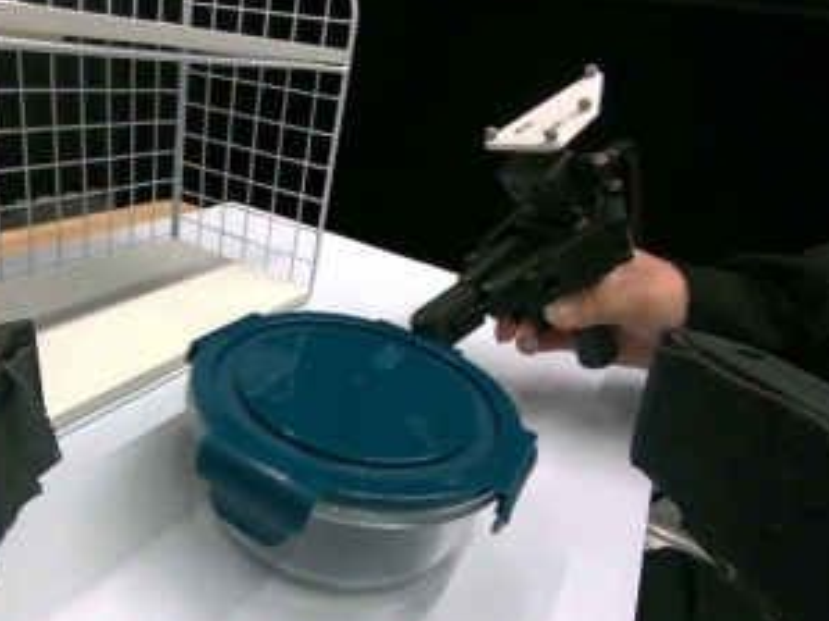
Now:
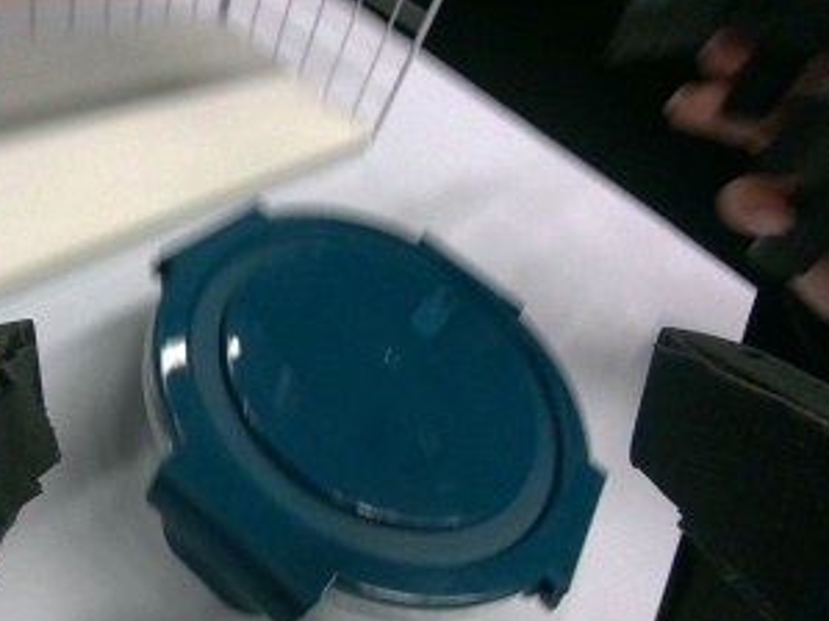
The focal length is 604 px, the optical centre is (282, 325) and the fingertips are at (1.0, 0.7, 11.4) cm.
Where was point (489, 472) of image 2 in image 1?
[442, 433]
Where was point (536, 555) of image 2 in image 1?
[487, 473]
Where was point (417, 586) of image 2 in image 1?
[398, 491]
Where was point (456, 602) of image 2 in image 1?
[428, 500]
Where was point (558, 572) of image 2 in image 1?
[506, 485]
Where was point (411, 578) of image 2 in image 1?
[395, 488]
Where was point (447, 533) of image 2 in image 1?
[418, 467]
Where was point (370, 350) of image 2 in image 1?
[346, 379]
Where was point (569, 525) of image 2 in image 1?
[509, 457]
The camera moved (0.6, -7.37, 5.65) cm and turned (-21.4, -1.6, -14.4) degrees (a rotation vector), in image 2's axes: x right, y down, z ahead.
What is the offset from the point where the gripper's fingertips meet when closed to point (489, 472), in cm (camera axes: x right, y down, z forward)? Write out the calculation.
Match in image 1: (442, 433)
Lens distortion: small
Corrected for the turn = (442, 433) rotated by (21.4, 1.6, 14.4) degrees = (455, 246)
Parallax in y = 246 - 472 = -226 px
Pixels from centre = 246 - 325 = -79 px
Depth = (focal length * move down - pixels from centre * move ahead) / parallax = (604 * (-7.37) - (-79) * 5.65) / (-226) = (-4451.48 - (-446.35)) / (-226) = -4005.13 / (-226) = 17.7 cm
Right of the camera = (x - centre x) * depth / focal length = (489 - 282) * 17.7 / 604 = 6.1 cm
Down from the camera = (y - centre y) * depth / focal length = (472 - 325) * 17.7 / 604 = 4.3 cm
From the fingertips = (right, down, depth) - fingertips = (6.1, 4.3, 17.7) - (1.0, 0.7, 11.4) = (5.1, 3.6, 6.3) cm
Between the fingers? no
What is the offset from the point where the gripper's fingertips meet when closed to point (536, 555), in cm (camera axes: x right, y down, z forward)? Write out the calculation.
Match in image 1: (487, 473)
Lens distortion: small
Corrected for the turn = (487, 473) rotated by (21.4, 1.6, 14.4) degrees = (484, 294)
Parallax in y = 294 - 555 = -261 px
Pixels from centre = 294 - 325 = -31 px
Depth = (focal length * move down - pixels from centre * move ahead) / parallax = (604 * (-7.37) - (-31) * 5.65) / (-261) = (-4451.48 - (-175.15)) / (-261) = -4276.33 / (-261) = 16.4 cm
Right of the camera = (x - centre x) * depth / focal length = (536 - 282) * 16.4 / 604 = 6.9 cm
Down from the camera = (y - centre y) * depth / focal length = (555 - 325) * 16.4 / 604 = 6.2 cm
From the fingertips = (right, down, depth) - fingertips = (6.9, 6.2, 16.4) - (1.0, 0.7, 11.4) = (5.9, 5.5, 5.0) cm
Between the fingers? no
